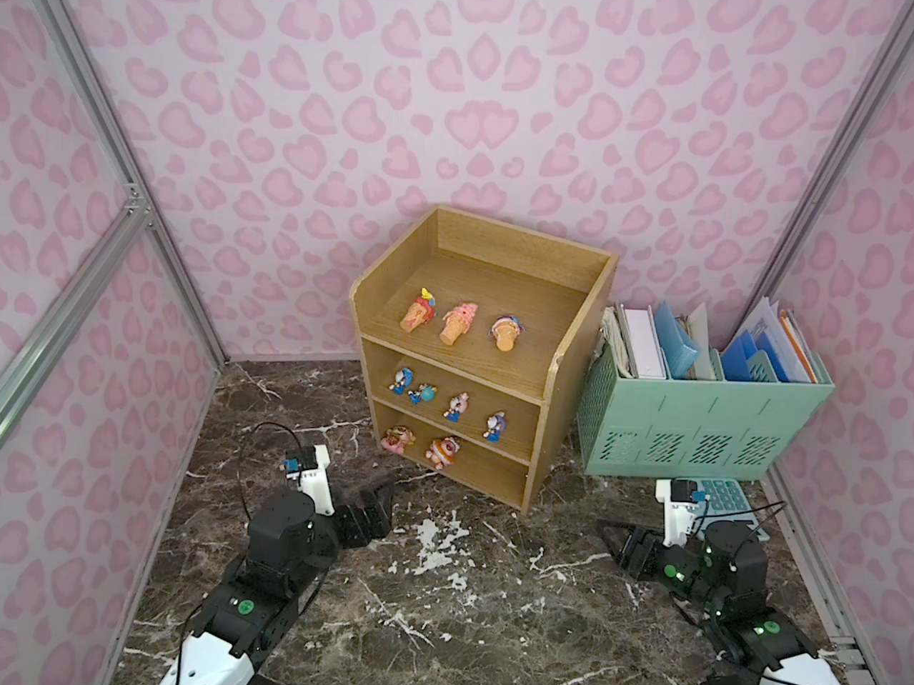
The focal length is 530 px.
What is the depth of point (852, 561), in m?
0.928
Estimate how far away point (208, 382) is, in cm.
124.6
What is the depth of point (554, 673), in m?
0.808
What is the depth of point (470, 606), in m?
0.873
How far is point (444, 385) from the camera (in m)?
0.952
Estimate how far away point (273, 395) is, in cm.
117.9
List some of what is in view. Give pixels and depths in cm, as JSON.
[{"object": "wooden three-tier shelf", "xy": [474, 328], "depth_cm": 80.8}, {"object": "sprinkled ice cream cone toy", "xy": [424, 308], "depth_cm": 81.3}, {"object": "pink ice cream cone toy", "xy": [459, 321], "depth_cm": 79.0}, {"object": "small blue figure toy", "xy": [404, 376], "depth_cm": 93.2}, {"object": "pink red toy", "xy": [442, 452], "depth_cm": 99.9}, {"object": "small purple figure toy", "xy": [496, 422], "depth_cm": 86.6}]
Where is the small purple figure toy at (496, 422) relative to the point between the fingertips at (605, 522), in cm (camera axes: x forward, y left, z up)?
5.7, 16.0, 14.9
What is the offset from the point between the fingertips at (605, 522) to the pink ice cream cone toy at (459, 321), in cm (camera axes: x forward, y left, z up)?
-1.9, 22.2, 30.2
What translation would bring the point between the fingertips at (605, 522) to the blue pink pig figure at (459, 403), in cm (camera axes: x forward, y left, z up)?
8.3, 22.0, 18.0
